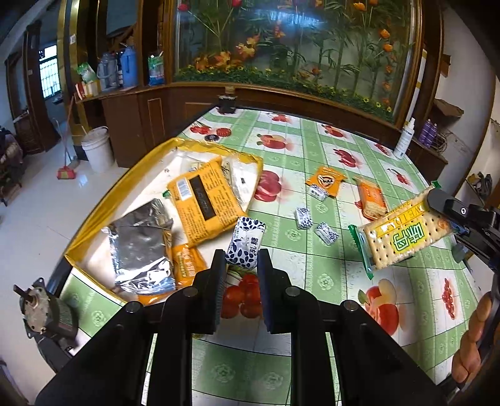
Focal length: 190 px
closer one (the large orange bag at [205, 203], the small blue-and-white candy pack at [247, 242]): The small blue-and-white candy pack
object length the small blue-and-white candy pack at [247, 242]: 3.4 centimetres
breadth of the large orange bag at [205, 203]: 6.9 centimetres
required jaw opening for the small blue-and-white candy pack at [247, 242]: 2.0 centimetres
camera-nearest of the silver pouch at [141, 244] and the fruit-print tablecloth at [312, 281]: The silver pouch
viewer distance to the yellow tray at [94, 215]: 20.4 centimetres
